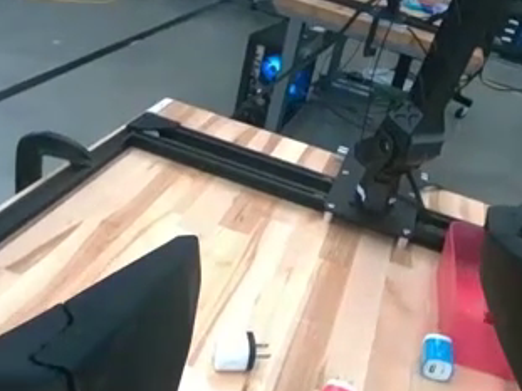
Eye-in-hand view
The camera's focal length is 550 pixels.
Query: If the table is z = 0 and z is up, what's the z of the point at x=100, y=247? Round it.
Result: 0cm
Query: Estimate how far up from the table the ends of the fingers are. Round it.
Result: 36cm
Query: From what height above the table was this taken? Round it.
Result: 42cm
